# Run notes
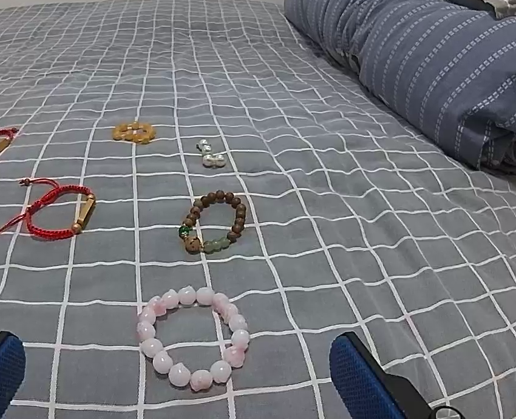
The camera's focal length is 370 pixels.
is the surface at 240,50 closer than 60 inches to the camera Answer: yes
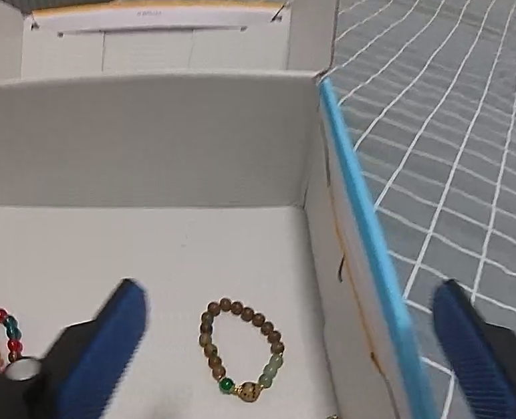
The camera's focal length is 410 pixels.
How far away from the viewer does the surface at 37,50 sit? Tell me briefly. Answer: 17.4 inches, roughly.
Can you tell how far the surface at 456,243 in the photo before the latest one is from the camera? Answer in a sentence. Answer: That's 13.0 inches.
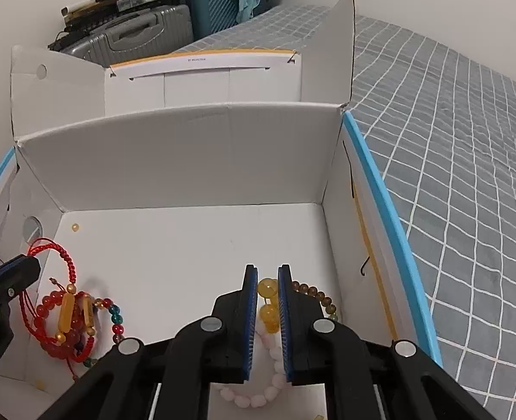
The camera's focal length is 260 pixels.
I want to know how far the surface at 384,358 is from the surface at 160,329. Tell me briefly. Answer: About 7.6 inches apart.
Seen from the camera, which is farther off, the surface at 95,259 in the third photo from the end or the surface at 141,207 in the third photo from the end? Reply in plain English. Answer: The surface at 141,207 in the third photo from the end, I'd say.
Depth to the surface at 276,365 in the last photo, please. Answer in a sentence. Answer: I'd say 7.2 inches.
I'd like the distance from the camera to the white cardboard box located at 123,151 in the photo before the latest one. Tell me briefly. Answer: Maybe 11.3 inches.
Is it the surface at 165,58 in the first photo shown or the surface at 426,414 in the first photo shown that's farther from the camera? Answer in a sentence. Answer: The surface at 165,58 in the first photo shown is further.
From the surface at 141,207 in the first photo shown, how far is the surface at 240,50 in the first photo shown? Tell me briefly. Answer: Just about 25.3 inches.
